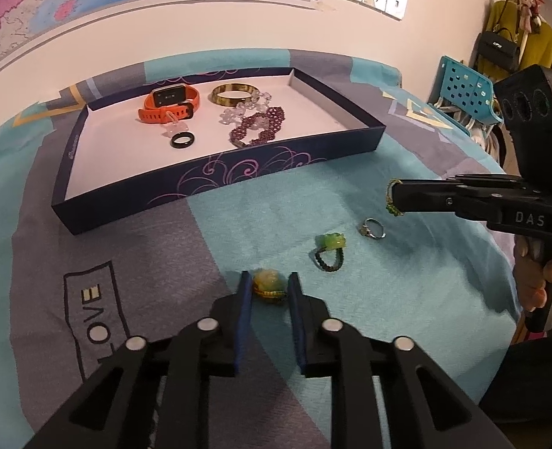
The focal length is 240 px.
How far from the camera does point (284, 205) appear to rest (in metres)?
0.168

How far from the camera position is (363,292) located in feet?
0.440

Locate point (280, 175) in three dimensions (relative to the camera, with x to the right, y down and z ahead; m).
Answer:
(0.003, -0.039, 0.188)

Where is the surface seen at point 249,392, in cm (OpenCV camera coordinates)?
(-1.2, 8.1, 9.3)

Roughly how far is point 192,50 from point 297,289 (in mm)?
381

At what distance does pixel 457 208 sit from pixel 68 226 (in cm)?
25.4

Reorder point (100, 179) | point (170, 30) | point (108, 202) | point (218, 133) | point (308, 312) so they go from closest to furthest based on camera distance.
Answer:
point (308, 312) → point (108, 202) → point (100, 179) → point (218, 133) → point (170, 30)

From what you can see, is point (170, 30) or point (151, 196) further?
point (170, 30)

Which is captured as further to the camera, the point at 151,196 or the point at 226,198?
the point at 226,198

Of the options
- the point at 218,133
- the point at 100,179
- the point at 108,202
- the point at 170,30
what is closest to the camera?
the point at 108,202

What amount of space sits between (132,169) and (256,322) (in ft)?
0.510

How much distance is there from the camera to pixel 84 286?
0.107 meters

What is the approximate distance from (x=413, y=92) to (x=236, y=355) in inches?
34.93

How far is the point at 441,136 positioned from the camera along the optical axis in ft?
1.017

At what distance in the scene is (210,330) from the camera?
7.5 cm

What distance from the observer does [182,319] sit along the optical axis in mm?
111

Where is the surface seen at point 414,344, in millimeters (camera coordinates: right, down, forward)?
(48, 41, 64)

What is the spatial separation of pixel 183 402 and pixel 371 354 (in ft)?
0.199

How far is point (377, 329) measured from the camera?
0.120 m

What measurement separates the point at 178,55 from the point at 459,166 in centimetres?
44.7

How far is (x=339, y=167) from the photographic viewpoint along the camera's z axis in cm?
20.5

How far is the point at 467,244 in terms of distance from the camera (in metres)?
0.170

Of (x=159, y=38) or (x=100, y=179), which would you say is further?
(x=159, y=38)
